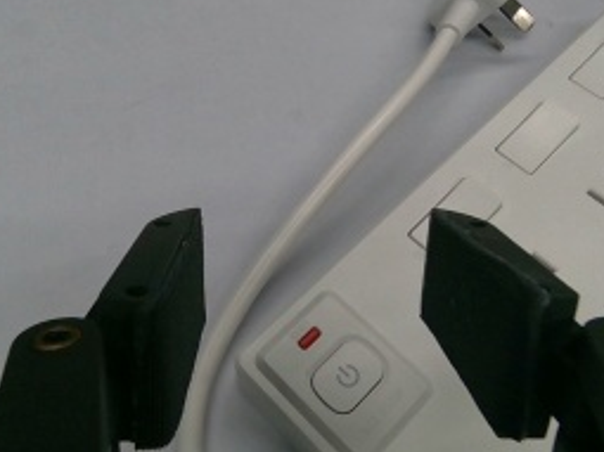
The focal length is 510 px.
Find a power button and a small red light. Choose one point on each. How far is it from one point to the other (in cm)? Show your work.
Power button: pixel (349, 377), depth ≈ 12.9 cm
Small red light: pixel (309, 339), depth ≈ 13.4 cm
Difference across the image ≈ 1.3 cm
Depth difference = 13.4 - 12.9 = 0.5 cm
Straight-line distance = √(difference across the image² + depth difference²) = √(1.3² + 0.5²) = 1.4 cm
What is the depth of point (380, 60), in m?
0.214
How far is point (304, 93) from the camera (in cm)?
20.6
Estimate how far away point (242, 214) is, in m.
0.182
